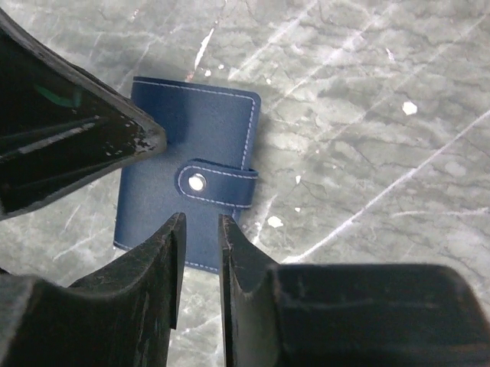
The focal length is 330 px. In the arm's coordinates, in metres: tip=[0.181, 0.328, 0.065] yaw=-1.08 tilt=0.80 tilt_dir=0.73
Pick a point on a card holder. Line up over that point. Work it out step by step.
Card holder: at (195, 181)
Going straight down, the gripper lands at: (219, 210)
Offset right in the image ≈ -0.013 m
Offset up in the image ≈ 0.015 m
Image right, in the arm's axes = (cos(yaw), sin(yaw)) = (cos(-1.08), sin(-1.08)) = (0.471, -0.882)
Image up, in the arm's axes = (-sin(yaw), cos(yaw)) = (0.882, 0.471)
Move = offset right × image right + offset up × image up = -0.013 × (0.471, -0.882) + 0.015 × (0.882, 0.471) = (0.007, 0.019) m
Target = tip + move = (0.181, 0.328) + (0.007, 0.019) = (0.188, 0.347) m
Distance to move = √(0.007² + 0.019²) = 0.02025 m
Lined up before the move (within 0.02 m)? 0.02025 ≥ 0.02, so no
